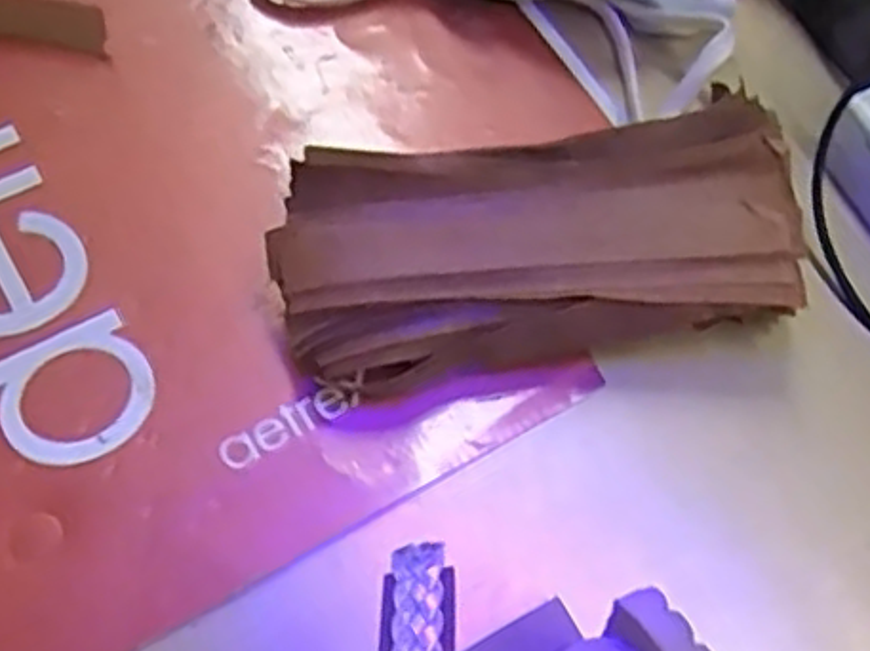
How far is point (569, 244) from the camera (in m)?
0.369
